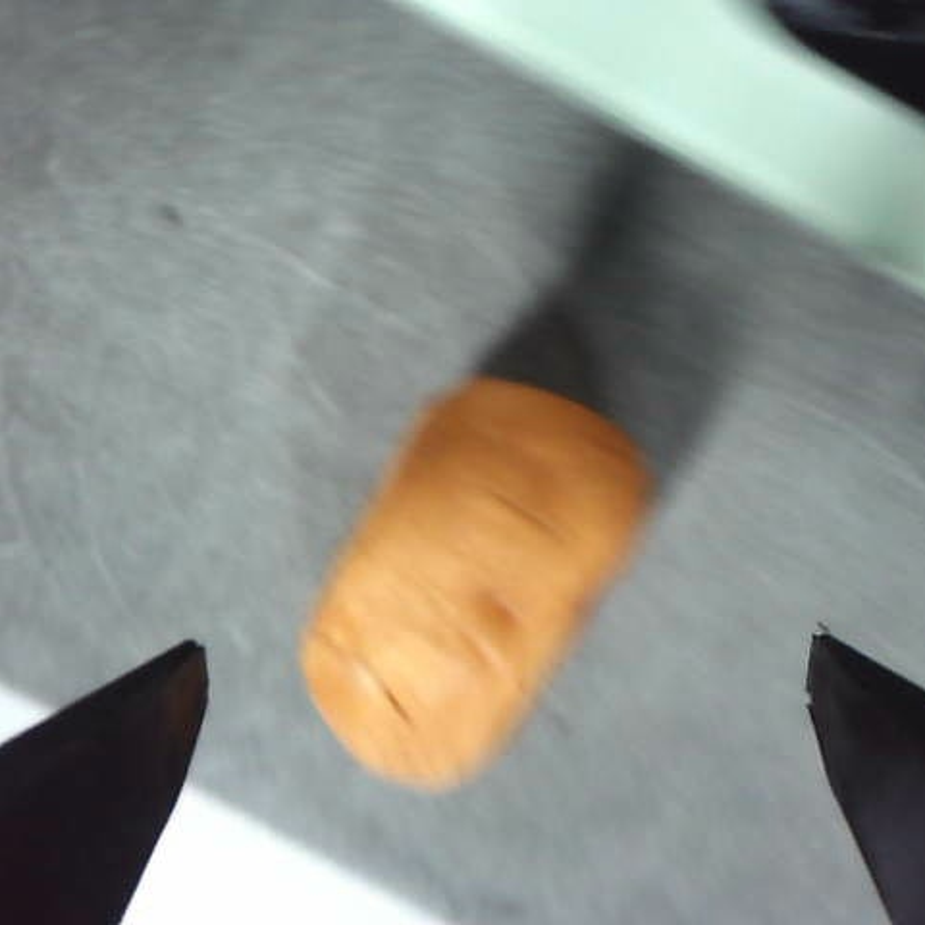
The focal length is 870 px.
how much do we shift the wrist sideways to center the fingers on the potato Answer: 0.7 cm to the left
